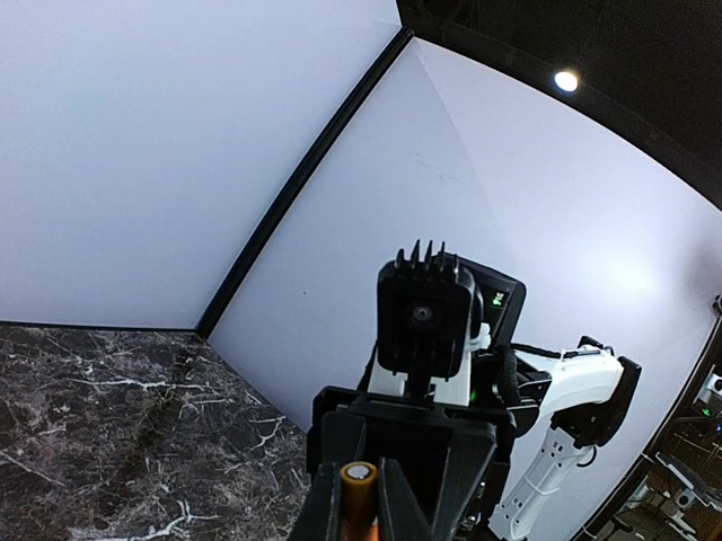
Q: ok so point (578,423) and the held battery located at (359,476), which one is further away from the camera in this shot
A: Point (578,423)
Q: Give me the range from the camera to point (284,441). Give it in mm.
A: Approximately 672 mm
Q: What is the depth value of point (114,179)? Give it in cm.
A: Approximately 51.4 cm
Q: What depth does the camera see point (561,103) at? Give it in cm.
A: Approximately 75.5 cm
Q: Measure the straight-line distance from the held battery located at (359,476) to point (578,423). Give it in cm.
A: Approximately 45.2 cm
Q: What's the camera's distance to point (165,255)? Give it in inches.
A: Approximately 27.8 in
